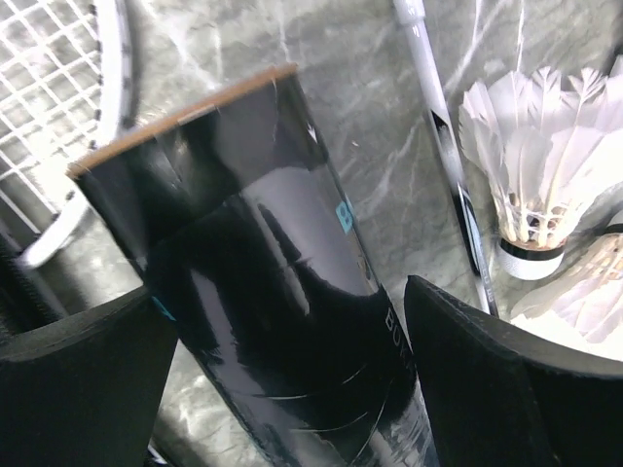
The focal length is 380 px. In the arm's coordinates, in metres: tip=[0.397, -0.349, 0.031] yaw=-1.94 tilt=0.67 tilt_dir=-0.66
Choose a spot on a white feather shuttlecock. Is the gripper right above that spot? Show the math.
White feather shuttlecock: at (574, 311)
Going straight down, the gripper lands at: (295, 281)
Offset right in the image ~ 0.115 m
Offset up in the image ~ -0.014 m
Image right, in the arm's axes = (cos(yaw), sin(yaw)) = (cos(-1.94), sin(-1.94)) = (-0.361, -0.933)
Image up, in the arm's axes = (-sin(yaw), cos(yaw)) = (0.933, -0.361)
Move = offset right * image right + offset up * image up = 0.115 * (-0.361, -0.933) + (-0.014) * (0.933, -0.361) = (-0.055, -0.102) m
New position = tip + move = (0.397, -0.349) + (-0.055, -0.102) = (0.342, -0.451) m
Distance to move = sqrt((-0.055)**2 + (-0.102)**2) = 0.116 m
Lined up (within 0.02 m)? 0.116 >= 0.02, so no
